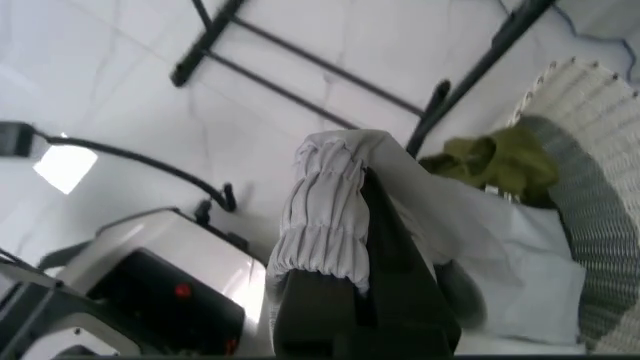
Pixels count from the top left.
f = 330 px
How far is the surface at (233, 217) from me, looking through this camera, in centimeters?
90.7 cm, roughly.

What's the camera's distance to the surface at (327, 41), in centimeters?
Depth: 102.4 cm.

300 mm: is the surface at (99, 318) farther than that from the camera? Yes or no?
yes

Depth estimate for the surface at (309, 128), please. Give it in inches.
37.6 in or so.

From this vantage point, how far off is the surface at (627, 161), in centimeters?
Estimated at 55.6 cm.

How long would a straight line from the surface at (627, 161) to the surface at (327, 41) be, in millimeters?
It comes to 804 mm.

